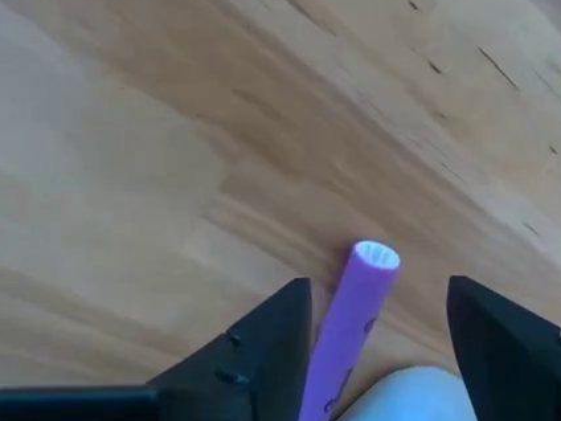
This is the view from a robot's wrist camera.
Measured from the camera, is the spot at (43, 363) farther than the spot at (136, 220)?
Yes.

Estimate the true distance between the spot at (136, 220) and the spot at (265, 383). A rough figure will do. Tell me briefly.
0.10 m or so.

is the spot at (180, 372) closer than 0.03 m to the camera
No.

